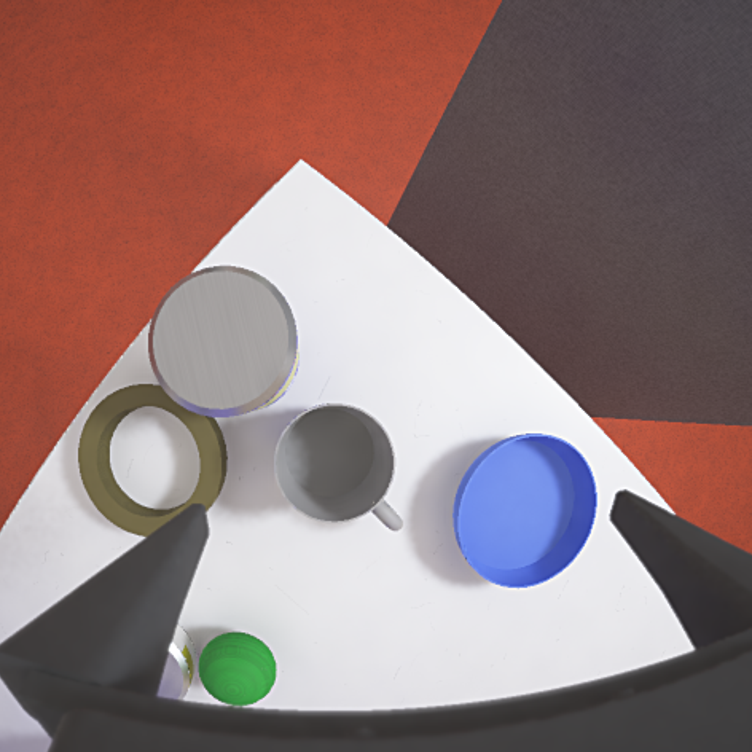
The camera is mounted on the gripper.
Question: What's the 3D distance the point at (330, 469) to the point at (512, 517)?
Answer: about 14 centimeters

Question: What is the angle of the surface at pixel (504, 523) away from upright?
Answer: about 90 deg

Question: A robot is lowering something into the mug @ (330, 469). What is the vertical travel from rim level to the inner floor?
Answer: about 6 centimeters

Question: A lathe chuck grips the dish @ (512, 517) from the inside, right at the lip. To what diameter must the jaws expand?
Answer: about 11 centimeters

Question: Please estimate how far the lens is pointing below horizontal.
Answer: about 81 deg

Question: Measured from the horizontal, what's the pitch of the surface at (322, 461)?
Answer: about 0 deg

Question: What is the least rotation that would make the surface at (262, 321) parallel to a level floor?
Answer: about 0 deg

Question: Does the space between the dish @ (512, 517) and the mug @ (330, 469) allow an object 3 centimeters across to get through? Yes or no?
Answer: yes

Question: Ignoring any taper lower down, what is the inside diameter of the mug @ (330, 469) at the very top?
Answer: about 7 centimeters

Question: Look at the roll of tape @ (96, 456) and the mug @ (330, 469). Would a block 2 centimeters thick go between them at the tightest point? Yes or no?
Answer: yes

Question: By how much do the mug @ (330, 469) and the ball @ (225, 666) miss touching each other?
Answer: about 11 centimeters

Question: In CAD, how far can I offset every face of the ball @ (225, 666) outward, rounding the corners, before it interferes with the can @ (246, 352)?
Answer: about 16 centimeters

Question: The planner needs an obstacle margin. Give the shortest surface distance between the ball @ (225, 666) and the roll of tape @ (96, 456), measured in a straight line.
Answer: about 8 centimeters

